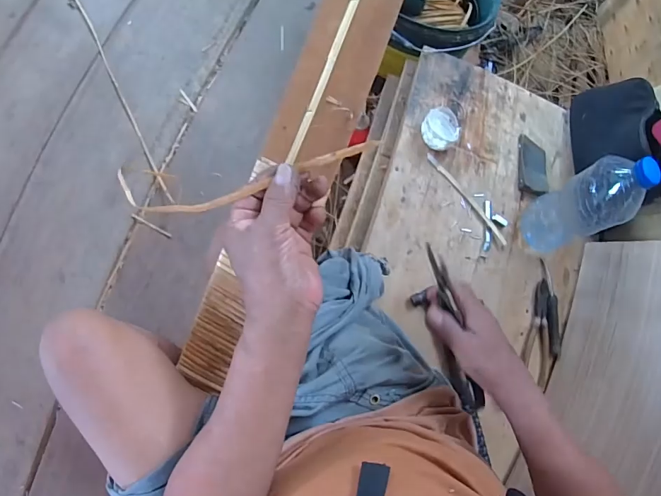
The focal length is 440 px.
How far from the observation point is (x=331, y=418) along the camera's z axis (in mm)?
423

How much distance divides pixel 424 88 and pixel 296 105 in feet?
1.10

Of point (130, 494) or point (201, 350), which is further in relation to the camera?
point (201, 350)

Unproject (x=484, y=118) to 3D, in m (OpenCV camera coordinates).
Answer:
(0.262, -0.205, 0.666)

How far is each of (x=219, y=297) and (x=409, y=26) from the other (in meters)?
0.60

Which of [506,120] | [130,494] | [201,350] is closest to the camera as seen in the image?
[130,494]

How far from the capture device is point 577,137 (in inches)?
24.91

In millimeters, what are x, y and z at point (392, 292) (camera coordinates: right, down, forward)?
(87, 61, 597)

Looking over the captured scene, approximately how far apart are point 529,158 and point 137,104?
2.750 ft

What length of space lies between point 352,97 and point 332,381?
276 mm

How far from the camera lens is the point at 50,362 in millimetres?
338

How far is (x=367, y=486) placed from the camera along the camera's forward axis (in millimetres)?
303

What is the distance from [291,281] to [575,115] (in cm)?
61.1

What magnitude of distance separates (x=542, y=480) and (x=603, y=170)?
1.116 ft

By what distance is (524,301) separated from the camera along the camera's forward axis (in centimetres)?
62.6

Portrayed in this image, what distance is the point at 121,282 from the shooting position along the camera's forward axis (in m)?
0.84

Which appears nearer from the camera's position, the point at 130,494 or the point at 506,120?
the point at 130,494

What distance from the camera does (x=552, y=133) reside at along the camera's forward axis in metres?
0.68

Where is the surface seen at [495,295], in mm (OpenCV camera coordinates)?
(250, 71, 620)

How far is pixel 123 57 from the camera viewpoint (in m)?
0.92

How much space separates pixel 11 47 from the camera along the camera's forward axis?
0.85 m

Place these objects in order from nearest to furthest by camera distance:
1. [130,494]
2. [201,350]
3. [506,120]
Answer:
[130,494] → [201,350] → [506,120]
